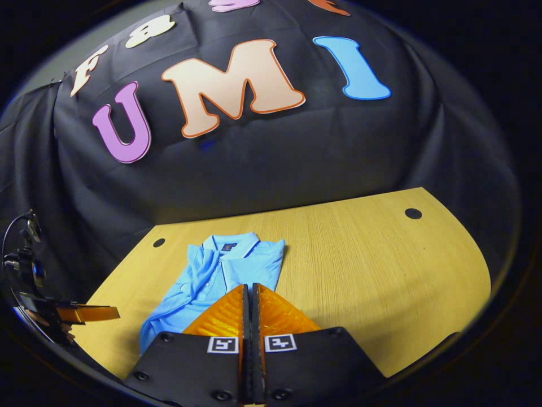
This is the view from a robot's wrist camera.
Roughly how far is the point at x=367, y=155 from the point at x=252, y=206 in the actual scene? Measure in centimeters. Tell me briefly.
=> The distance is about 41.5 cm.
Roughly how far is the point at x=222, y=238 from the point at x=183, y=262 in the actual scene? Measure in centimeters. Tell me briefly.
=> The distance is about 14.3 cm.
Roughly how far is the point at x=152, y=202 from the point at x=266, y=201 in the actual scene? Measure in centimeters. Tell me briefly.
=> The distance is about 43.6 cm.
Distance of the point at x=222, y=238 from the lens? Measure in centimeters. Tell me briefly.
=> About 51.6 cm from the camera.
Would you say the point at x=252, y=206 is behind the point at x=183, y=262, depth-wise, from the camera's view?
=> yes
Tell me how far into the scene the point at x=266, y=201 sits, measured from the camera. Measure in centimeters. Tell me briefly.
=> The depth is 57.4 cm.
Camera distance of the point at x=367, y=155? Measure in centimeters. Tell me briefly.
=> The depth is 47.6 cm.
